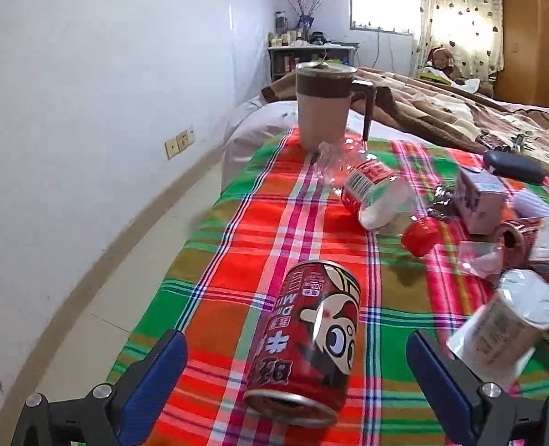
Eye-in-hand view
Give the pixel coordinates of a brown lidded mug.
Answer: (323, 104)
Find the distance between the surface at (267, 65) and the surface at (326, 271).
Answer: Best guess: 2461 mm.
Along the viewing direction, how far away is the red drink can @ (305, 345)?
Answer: 119 mm, roughly.
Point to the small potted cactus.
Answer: I can't tell, because I don't see any small potted cactus.
